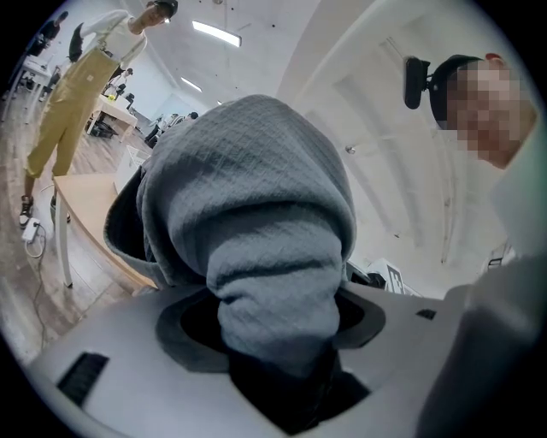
(1) how far away is the garment @ 256,257 from the camera in this shot
I need it in inches.
Solution: 2.8
(2) Depth to point 282,155, please. I need it in inches.
Solution: 3.1
(3) Distance, the garment @ 256,257 to point 187,211? I need it in inches.
Solution: 2.2
